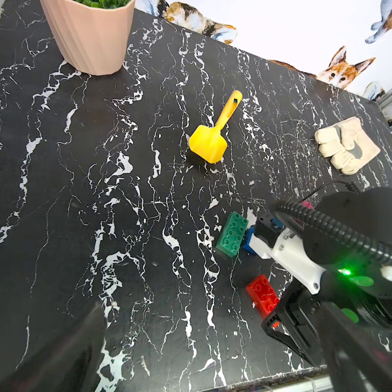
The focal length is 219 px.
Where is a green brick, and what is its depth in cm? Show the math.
Position in the image: (232, 233)
Endpoints: (224, 253), (241, 215)
Span in the image = sqrt((241 - 224)^2 + (253 - 215)^2) = 42 px
Real span ≈ 6.6 cm
Depth = focal length * real span / span in the image = 219 * 6.6 / 42 = 34.4 cm
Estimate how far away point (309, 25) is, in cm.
61.0
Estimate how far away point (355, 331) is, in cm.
7.5
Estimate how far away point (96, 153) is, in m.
0.34
